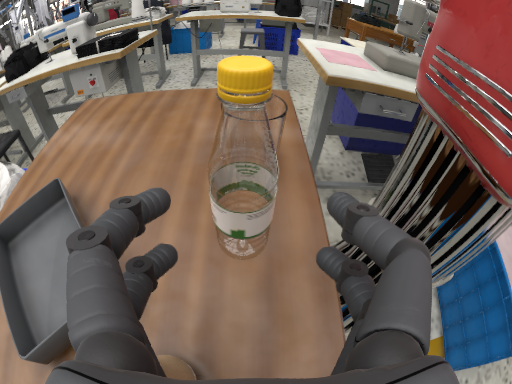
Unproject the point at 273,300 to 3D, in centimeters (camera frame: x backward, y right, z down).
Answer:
(-21.0, 1.7, 10.3)

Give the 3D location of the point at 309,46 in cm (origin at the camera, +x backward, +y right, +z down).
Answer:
(-86.6, 22.9, -62.2)

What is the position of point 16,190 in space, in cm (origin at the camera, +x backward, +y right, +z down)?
(-27.5, -43.7, -0.3)

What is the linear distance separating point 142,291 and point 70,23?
160.6cm

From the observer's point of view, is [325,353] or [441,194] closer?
[325,353]

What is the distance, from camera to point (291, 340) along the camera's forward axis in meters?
0.184

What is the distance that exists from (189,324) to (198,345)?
0.022 m

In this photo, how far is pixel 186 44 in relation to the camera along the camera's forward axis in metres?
3.026

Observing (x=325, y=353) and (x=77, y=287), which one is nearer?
(x=77, y=287)

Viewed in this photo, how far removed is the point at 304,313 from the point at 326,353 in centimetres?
4.5

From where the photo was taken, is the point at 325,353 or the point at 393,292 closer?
the point at 393,292

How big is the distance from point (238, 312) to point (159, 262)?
11.3cm

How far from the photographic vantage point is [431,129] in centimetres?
30.6

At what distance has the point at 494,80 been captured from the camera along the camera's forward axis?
0.496 ft

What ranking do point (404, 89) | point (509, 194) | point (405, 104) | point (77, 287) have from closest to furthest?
point (77, 287)
point (509, 194)
point (404, 89)
point (405, 104)

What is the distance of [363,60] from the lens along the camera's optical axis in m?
0.810

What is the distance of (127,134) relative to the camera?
0.378 metres

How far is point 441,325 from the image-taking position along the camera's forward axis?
0.780 meters

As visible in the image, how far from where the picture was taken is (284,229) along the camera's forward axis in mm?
265

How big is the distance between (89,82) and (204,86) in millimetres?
1435

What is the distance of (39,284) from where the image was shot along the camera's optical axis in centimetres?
18.3

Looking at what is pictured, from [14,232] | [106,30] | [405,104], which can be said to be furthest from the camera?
[106,30]

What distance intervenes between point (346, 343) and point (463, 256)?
400 mm
